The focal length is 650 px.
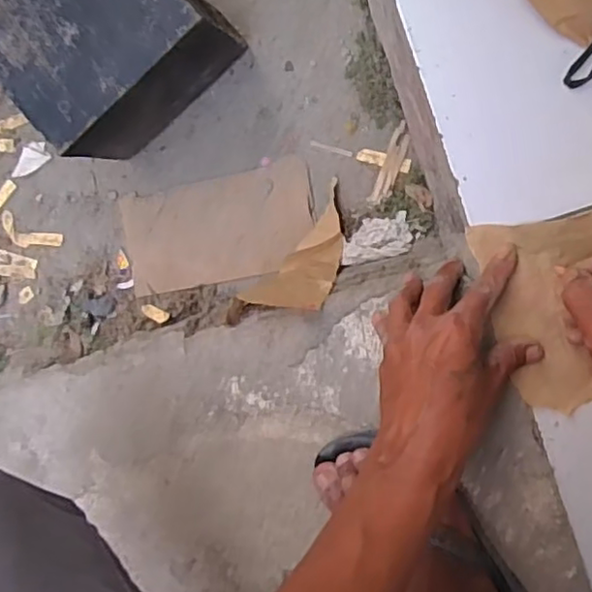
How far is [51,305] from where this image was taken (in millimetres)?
817

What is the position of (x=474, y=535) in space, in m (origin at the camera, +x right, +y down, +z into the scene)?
(0.146, 0.190, 0.536)

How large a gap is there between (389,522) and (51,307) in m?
0.558

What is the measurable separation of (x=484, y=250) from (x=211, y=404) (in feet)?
1.028

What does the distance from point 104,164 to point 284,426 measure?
0.382 m

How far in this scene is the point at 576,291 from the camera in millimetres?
446

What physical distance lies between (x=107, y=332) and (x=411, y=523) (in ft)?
1.644

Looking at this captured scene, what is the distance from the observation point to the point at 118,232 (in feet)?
2.567

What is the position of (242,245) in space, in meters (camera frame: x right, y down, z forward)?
(-0.058, -0.060, 0.735)

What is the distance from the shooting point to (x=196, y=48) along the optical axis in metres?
0.618

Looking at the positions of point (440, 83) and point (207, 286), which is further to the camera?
point (207, 286)

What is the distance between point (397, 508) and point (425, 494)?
2.1 cm

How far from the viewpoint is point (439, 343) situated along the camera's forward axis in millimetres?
452

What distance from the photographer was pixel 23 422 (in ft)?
2.552

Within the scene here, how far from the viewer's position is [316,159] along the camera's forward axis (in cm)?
70.7

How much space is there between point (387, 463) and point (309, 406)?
0.603ft

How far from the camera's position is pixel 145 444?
2.318 ft

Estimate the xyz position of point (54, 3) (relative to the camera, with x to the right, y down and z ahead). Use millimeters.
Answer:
(-225, -276, 599)

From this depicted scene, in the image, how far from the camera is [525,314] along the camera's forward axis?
0.506m
